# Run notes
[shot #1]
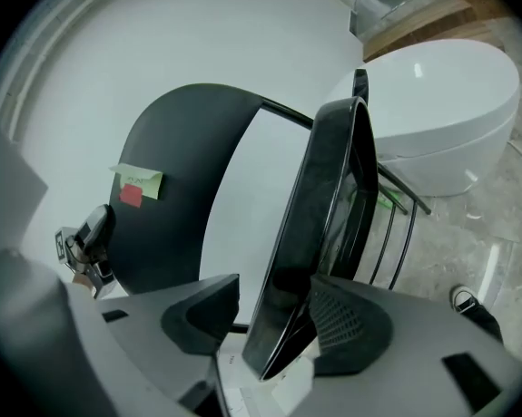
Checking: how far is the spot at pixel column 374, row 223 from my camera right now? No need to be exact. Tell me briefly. Roughly 632 mm from the viewpoint.
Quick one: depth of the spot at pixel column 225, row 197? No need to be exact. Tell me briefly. About 507 mm from the camera.
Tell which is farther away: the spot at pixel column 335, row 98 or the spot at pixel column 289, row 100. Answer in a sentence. The spot at pixel column 289, row 100 is the more distant one.
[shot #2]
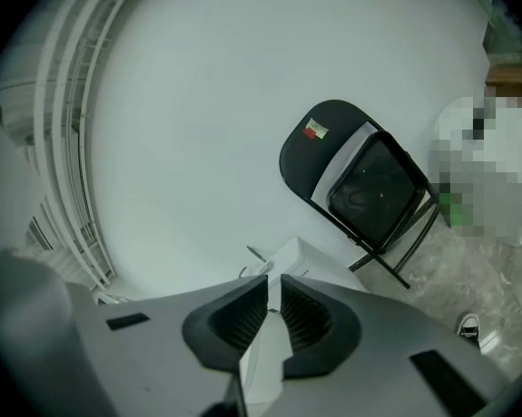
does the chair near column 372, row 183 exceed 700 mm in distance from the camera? Nope
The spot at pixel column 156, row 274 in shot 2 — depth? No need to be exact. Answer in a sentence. I'd estimate 1242 mm.
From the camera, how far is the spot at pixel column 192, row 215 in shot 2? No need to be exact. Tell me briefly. Approximately 825 mm.
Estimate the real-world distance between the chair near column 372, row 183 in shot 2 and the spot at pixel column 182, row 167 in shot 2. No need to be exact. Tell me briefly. Around 929 mm, point to point.
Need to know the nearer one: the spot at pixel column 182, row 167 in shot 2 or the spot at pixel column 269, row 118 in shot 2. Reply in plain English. Should be the spot at pixel column 269, row 118 in shot 2.
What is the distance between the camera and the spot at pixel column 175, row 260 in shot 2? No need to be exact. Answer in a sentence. The depth is 1050 mm.
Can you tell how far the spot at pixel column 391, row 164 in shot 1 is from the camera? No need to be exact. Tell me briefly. Depth: 293 mm.
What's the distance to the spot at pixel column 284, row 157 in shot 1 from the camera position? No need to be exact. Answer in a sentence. The spot at pixel column 284, row 157 in shot 1 sits about 560 mm away.
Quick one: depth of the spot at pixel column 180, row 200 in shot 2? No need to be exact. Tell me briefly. About 796 mm.
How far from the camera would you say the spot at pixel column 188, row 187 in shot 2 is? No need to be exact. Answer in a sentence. I'd estimate 749 mm.
